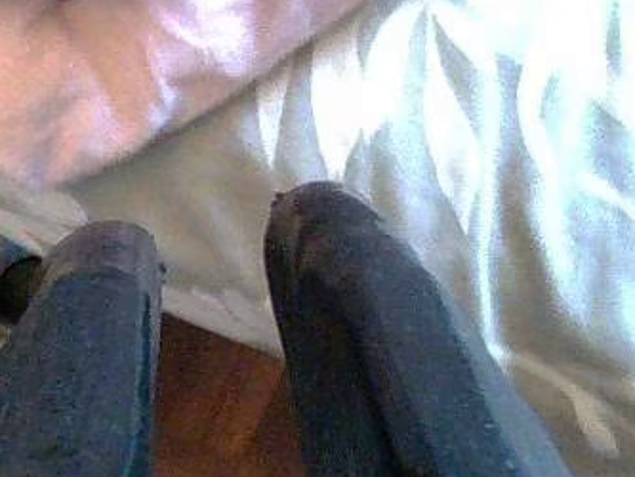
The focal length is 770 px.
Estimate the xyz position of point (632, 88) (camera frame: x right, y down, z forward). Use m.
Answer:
(0.089, -0.042, 0.237)

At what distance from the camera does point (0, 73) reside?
195mm

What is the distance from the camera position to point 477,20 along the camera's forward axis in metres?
0.22

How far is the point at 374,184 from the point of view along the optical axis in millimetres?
232

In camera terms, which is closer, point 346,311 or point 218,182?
point 346,311

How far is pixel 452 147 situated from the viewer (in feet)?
0.76

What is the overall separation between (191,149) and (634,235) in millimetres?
136

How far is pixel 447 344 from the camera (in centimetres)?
6.6

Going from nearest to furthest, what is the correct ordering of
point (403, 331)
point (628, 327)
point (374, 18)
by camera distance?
point (403, 331)
point (374, 18)
point (628, 327)

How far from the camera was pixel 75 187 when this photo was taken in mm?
243

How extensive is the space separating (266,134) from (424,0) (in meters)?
0.06

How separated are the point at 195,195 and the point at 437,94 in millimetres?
77

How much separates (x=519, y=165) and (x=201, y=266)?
106 millimetres

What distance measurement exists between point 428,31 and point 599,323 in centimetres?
10.9

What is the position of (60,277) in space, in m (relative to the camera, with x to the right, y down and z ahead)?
(-0.025, 0.004, 0.071)

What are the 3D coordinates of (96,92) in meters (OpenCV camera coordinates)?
(-0.058, -0.038, 0.196)

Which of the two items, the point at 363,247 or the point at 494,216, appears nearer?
the point at 363,247

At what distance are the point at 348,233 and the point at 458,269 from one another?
170 mm

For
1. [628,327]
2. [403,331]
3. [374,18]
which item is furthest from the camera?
[628,327]

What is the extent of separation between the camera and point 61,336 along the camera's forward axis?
0.06 meters

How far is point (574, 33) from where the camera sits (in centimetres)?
23.1

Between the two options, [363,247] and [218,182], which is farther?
[218,182]

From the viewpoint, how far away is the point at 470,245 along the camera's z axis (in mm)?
244
